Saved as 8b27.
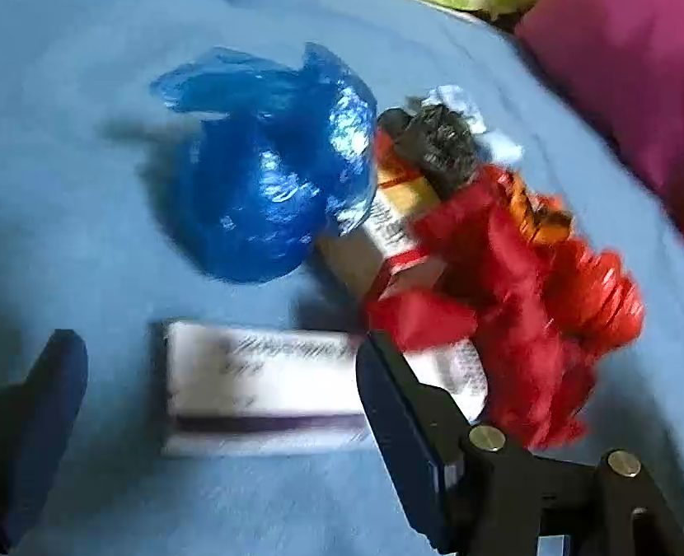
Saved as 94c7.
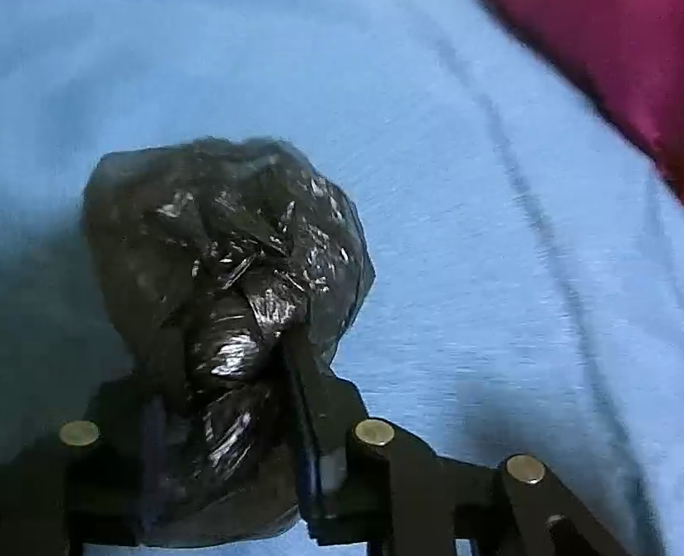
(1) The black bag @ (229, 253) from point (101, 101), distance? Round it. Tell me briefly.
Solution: Looks like 8 inches.
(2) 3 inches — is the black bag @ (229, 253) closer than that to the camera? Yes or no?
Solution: no
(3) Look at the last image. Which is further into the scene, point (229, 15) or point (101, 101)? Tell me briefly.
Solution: point (229, 15)
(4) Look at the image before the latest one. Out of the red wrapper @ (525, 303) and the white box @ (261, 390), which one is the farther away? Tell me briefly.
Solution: I think the red wrapper.
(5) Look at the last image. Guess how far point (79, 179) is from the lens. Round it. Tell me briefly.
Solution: Around 8 inches.
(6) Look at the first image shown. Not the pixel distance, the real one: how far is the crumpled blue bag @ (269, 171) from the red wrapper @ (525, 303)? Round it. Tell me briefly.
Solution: About 5 inches apart.
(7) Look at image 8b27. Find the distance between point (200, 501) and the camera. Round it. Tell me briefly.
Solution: Roughly 6 inches.
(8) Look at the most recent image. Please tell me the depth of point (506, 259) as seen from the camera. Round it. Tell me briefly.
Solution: It's about 10 inches away.
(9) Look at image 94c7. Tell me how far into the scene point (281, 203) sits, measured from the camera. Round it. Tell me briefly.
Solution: 5 inches from the camera.
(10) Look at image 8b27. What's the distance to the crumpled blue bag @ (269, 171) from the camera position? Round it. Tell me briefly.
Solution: I'd estimate 7 inches.
